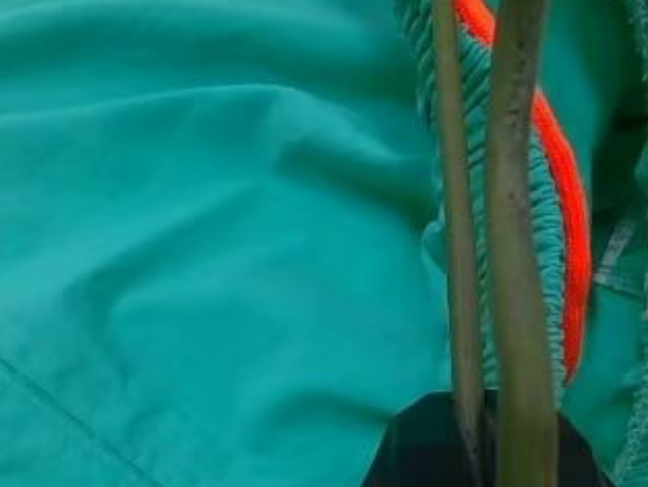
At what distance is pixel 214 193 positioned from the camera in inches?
7.89

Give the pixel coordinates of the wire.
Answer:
[514, 216]

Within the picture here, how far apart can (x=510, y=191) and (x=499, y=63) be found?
0.01m

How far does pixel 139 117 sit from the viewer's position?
0.21 meters

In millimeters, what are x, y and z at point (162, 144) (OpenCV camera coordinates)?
(-39, -24, 207)

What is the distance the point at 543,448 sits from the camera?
63 mm

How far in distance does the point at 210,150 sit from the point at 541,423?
155 millimetres

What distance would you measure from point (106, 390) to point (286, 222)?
0.189 feet

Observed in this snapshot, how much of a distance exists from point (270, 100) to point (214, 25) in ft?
0.10

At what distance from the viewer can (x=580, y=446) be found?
0.07 metres

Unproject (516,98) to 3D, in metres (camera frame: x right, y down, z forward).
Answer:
(0.016, -0.012, 0.068)

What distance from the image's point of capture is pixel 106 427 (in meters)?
0.17

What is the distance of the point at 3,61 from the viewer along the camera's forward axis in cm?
22.6

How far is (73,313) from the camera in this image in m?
0.18

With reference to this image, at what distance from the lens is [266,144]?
208mm
